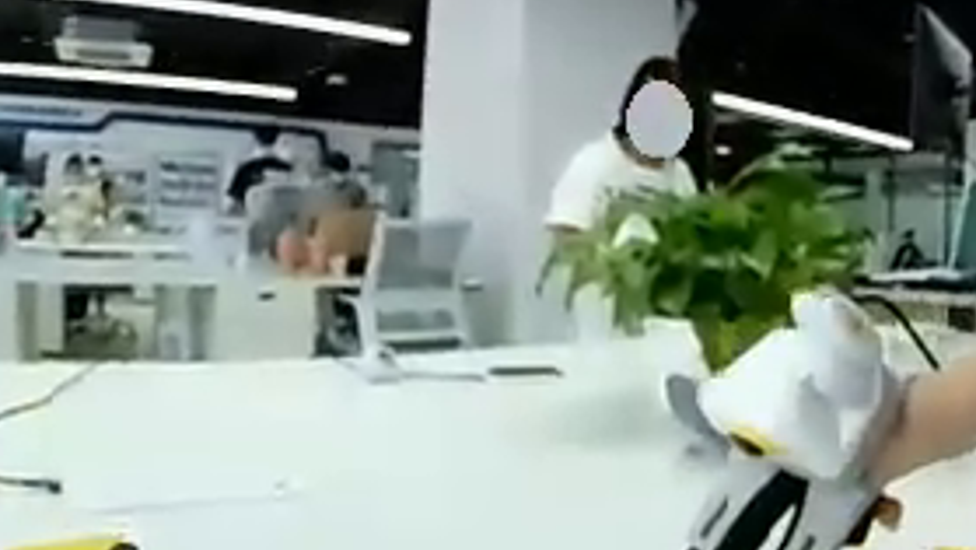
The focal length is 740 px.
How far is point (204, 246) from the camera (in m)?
3.095
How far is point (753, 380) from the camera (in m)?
0.308
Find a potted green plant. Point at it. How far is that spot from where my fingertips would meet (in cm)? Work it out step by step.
Where the fingertips would meet: at (527, 478), depth ≈ 12.4 cm
Potted green plant: at (722, 257), depth ≈ 79.8 cm
Ahead = object depth - fingertip depth = 79.8 - 12.4 = 67.4 cm
Right of the fingertips ≈ 20.1 cm
Down from the fingertips ≈ 2.1 cm
Distance = sqrt(ahead^2 + right^2 + down^2) = sqrt(67.4^2 + 20.1^2 + 2.1^2) = 70.4 cm
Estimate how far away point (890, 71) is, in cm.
479.4
